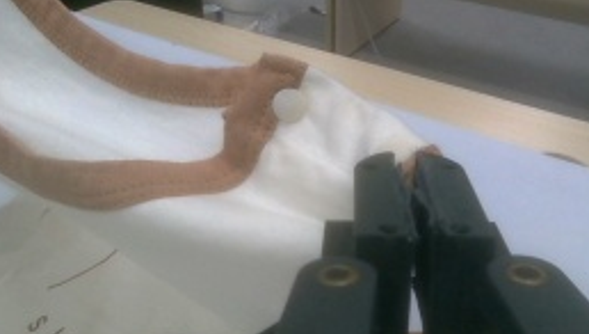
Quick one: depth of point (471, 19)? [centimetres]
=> 221.1 centimetres
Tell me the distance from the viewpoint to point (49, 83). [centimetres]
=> 18.2 centimetres
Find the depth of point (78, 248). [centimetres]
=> 27.3 centimetres
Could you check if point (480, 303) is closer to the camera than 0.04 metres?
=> no
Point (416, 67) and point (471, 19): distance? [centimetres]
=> 59.2 centimetres
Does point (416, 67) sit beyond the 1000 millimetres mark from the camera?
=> yes
